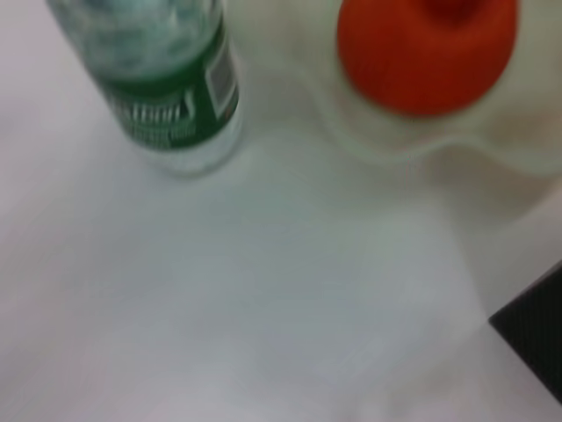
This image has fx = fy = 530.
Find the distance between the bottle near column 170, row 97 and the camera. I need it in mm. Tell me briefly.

Maybe 204 mm.

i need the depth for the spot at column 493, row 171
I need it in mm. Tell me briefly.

264 mm.

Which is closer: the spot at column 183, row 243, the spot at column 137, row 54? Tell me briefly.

Going with the spot at column 137, row 54.

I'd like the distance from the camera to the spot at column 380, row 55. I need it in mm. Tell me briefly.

Estimated at 247 mm.

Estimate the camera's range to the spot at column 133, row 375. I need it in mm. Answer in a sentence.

I'd estimate 235 mm.

